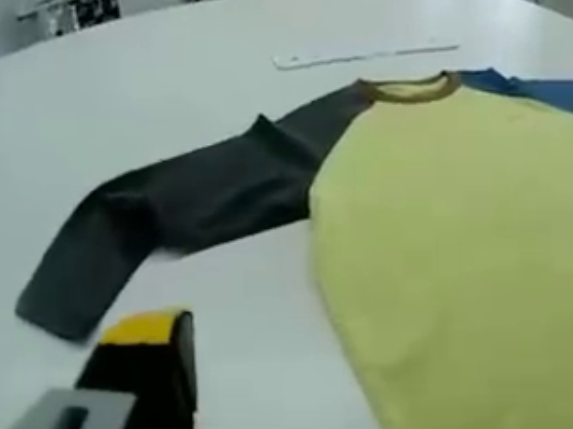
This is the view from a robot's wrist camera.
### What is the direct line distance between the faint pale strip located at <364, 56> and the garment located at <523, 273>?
41.7 cm

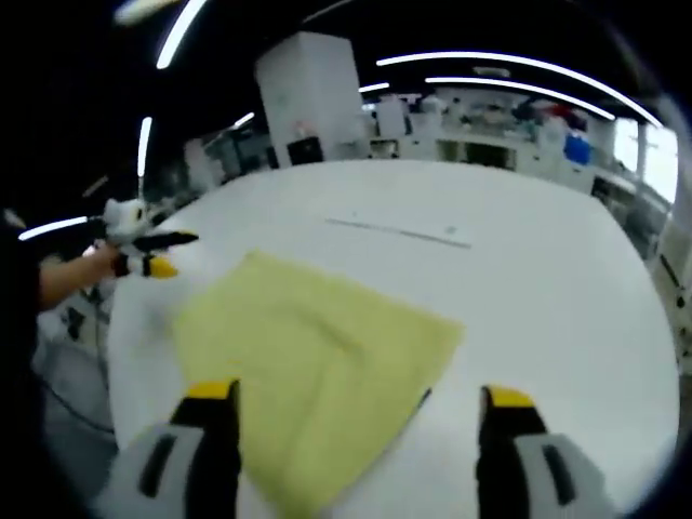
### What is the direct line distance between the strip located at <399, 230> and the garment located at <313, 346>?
24.7 cm

